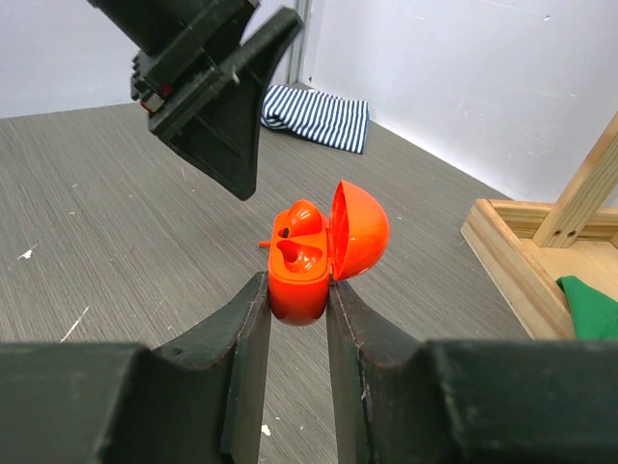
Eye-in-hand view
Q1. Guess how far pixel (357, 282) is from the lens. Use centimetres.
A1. 39.4

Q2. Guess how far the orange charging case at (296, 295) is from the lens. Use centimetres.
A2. 11.9

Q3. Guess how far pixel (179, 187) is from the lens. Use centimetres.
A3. 47.9

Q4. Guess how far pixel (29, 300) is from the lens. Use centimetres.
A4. 32.0

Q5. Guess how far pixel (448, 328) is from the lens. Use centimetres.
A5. 36.4

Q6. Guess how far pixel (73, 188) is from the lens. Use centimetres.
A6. 44.6

